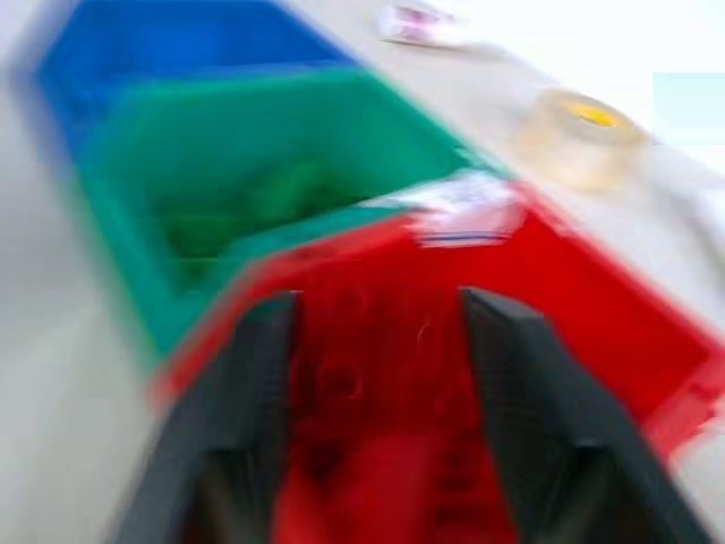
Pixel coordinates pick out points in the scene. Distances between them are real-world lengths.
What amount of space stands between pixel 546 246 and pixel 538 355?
0.126 metres

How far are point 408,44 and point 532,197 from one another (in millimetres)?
485

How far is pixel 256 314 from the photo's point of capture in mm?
81

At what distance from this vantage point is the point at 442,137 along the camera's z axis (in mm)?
229

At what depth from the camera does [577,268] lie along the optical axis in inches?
6.94

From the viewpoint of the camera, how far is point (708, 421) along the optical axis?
0.464 feet

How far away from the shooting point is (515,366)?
0.072 meters

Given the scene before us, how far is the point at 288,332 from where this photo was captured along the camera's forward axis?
7.9cm

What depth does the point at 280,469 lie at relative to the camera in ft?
0.240

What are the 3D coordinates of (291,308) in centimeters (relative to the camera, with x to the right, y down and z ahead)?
(-1.3, 0.7, 8.6)

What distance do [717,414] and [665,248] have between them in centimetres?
27.5

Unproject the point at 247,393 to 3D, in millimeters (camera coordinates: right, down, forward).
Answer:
(-16, 18, 64)

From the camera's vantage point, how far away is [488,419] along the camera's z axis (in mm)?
83

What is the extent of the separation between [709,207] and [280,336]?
0.511 m

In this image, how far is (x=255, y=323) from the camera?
0.255ft

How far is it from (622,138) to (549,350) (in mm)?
394

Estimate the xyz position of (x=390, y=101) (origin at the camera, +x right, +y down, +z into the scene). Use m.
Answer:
(0.019, -0.093, 0.245)
